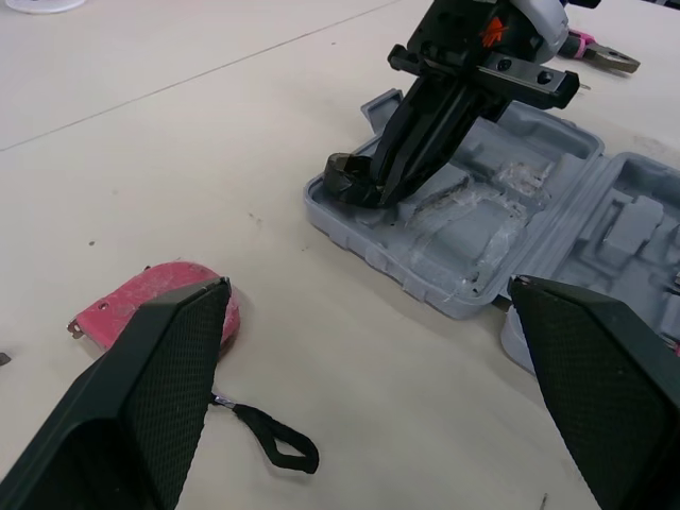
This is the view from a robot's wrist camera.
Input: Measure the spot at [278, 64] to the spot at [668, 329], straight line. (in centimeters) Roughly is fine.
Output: 35
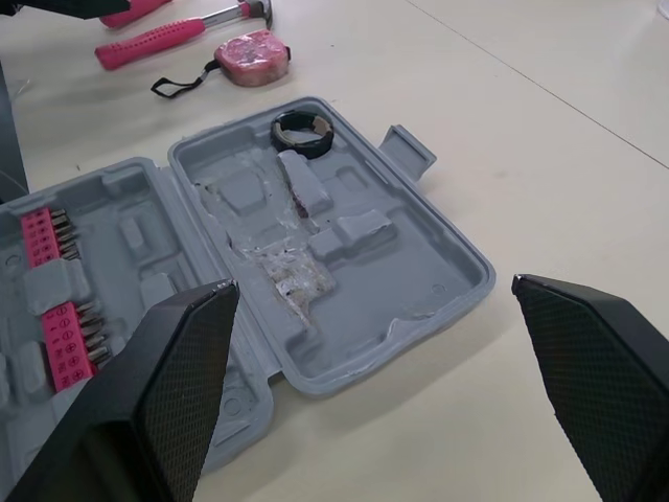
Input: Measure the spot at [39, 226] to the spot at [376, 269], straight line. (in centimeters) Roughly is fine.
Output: 20
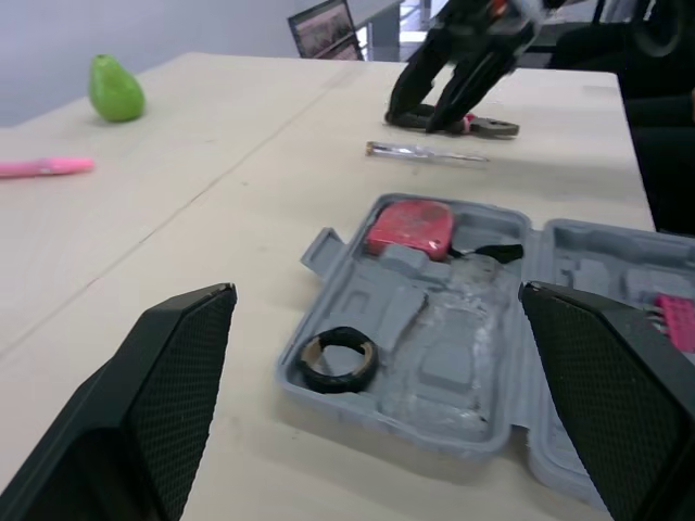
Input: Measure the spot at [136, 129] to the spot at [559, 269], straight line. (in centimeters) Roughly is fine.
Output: 54
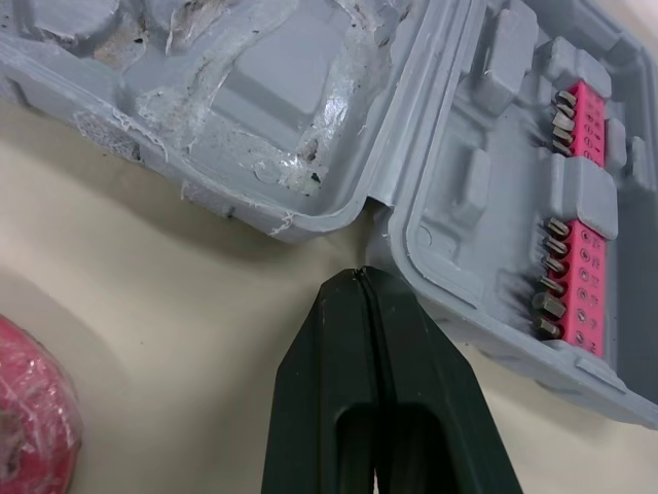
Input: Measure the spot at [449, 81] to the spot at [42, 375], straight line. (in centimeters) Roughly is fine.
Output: 13
